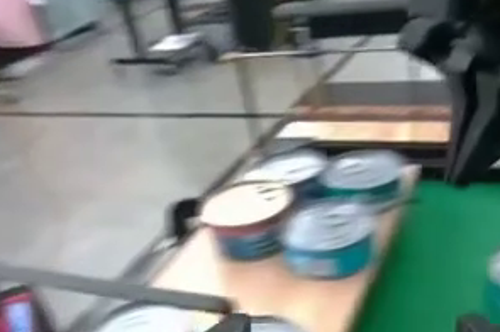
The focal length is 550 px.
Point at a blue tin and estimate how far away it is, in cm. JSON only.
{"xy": [361, 177], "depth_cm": 55.6}
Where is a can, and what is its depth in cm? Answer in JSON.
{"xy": [327, 237], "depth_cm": 47.5}
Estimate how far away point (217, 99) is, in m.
3.63
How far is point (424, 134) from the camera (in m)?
0.77
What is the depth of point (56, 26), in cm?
528.2
